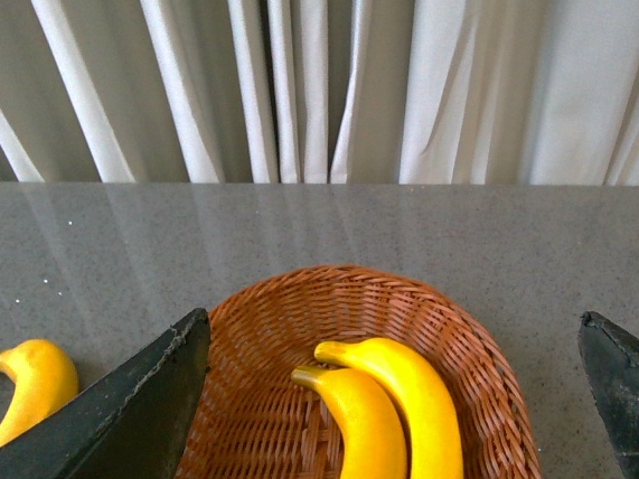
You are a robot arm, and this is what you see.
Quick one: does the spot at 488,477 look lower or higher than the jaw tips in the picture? In the picture, the spot at 488,477 appears lower than the jaw tips.
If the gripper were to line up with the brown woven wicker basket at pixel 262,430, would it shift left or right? Left, I think.
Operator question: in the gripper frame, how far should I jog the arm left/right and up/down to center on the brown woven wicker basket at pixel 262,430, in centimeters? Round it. The gripper should go 8 cm to the left and 21 cm down.
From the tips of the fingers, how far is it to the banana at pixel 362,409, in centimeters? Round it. That's about 21 cm.
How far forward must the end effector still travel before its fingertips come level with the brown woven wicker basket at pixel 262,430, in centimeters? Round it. Looks like 12 cm.
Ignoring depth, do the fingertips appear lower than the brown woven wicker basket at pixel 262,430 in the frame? No.
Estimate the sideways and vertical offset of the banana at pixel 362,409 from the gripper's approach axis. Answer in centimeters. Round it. To center the banana at pixel 362,409 on the tool axis, the gripper moves 1 cm to the left and 18 cm down.
